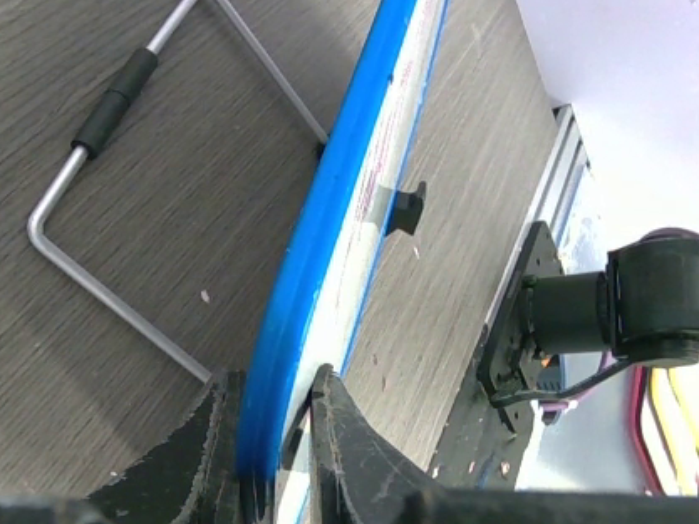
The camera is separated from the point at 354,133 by 11.0 cm.
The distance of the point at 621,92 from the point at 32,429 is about 67.0 cm.
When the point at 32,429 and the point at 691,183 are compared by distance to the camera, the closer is the point at 32,429.
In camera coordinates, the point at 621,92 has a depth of 70.6 cm.
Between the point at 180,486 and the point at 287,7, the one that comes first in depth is the point at 180,486.
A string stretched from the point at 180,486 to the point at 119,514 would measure 1.2 cm.
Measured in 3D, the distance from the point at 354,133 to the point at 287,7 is 26.1 cm.
